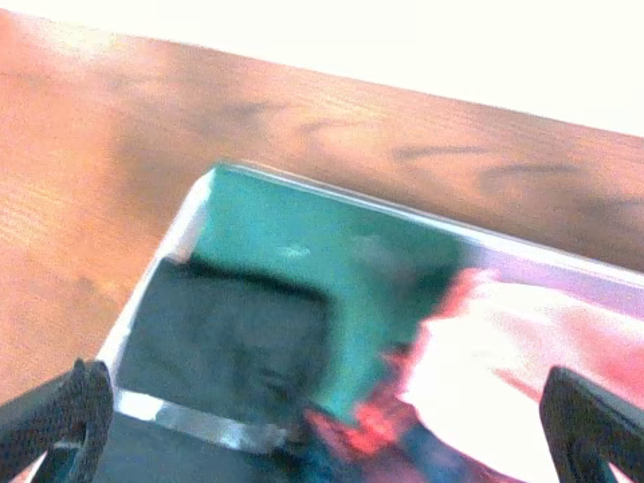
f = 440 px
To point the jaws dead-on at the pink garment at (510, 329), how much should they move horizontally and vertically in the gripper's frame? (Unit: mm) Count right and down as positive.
[109, 85]
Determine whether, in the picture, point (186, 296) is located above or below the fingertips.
Above.
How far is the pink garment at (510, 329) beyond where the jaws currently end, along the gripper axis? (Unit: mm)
142
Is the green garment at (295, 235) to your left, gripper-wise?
Yep.
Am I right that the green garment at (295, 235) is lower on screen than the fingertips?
Nope.
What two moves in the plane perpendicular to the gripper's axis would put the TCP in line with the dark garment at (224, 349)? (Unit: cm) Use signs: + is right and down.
[-6.0, 9.3]
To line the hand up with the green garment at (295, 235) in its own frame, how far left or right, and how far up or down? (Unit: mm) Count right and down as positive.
[-21, 44]
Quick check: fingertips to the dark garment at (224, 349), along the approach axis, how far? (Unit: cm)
13.3
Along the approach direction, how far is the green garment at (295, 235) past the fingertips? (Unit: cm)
18.7
